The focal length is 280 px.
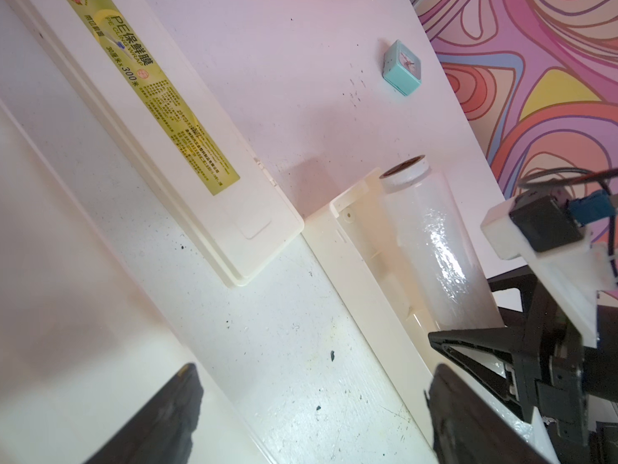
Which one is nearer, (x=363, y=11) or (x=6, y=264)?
(x=6, y=264)

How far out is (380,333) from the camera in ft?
0.957

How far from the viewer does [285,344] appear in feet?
0.861

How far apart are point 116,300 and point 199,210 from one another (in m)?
0.113

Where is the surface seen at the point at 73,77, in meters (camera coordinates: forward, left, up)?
(0.218, 0.187, 0.115)

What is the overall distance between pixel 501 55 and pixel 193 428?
28.60 inches

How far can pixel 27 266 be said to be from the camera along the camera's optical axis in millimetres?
126

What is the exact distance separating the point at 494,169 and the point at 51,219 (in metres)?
0.739

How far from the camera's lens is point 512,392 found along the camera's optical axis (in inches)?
8.35

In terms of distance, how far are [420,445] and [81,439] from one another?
0.324 m

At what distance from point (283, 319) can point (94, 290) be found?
16.1 centimetres

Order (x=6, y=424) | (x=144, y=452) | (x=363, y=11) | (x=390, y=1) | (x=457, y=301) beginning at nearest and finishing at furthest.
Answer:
(x=144, y=452) < (x=6, y=424) < (x=457, y=301) < (x=363, y=11) < (x=390, y=1)

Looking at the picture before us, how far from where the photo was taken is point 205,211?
24.4cm

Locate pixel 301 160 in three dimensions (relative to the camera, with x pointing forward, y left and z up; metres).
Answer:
(0.321, 0.008, 0.078)

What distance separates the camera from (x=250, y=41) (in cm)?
32.3

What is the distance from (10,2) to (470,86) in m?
0.714

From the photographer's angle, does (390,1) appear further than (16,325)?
Yes

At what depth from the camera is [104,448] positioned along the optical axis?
0.064 meters

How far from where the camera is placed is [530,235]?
182 millimetres

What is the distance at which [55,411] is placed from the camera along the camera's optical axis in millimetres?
123

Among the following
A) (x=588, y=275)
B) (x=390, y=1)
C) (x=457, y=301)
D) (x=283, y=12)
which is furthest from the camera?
(x=390, y=1)

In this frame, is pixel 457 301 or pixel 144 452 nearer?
pixel 144 452

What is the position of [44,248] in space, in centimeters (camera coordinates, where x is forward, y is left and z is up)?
(12.9, 12.1, -0.7)
